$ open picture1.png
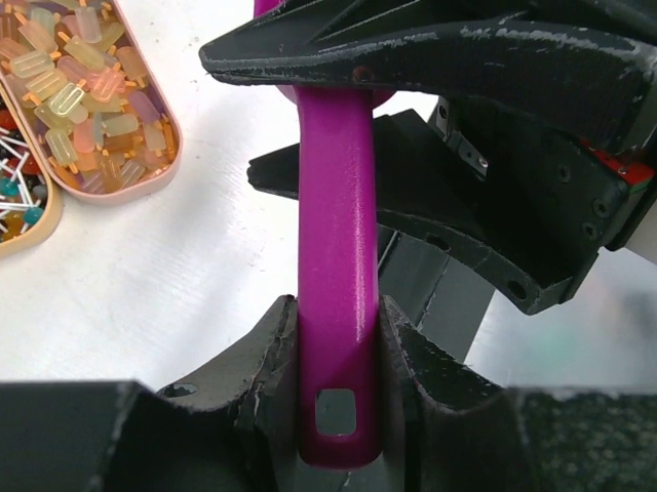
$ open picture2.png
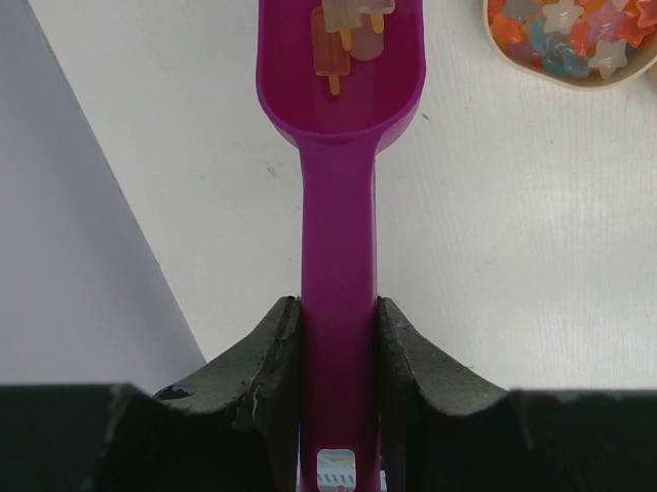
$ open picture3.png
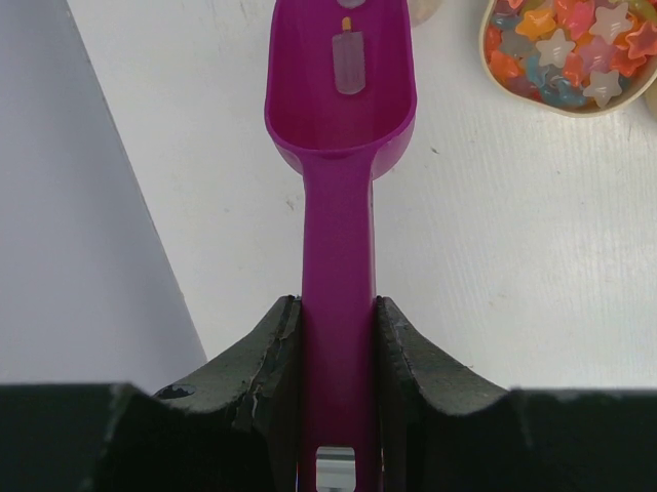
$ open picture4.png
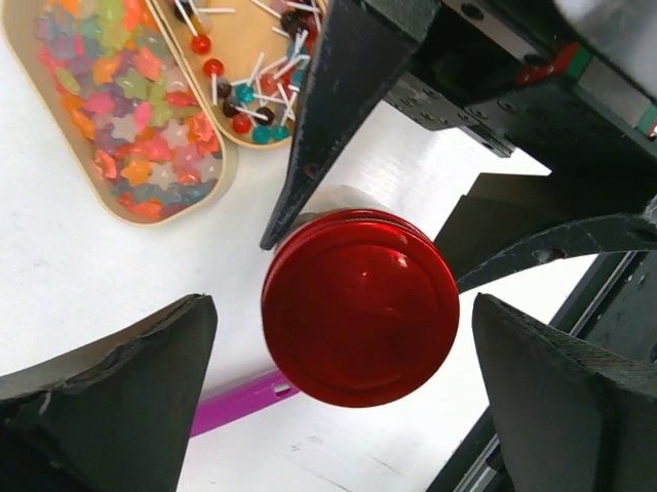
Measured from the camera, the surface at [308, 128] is 5.4 inches away.
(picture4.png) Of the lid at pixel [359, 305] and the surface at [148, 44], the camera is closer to the lid at pixel [359, 305].
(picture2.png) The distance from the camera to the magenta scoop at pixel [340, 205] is 5.2 inches.
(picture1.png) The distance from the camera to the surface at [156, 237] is 15.4 inches.
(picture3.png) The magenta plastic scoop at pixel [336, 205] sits 5.6 inches from the camera.
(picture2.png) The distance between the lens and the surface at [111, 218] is 18.4 inches.
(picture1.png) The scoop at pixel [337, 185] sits 5.2 inches from the camera.
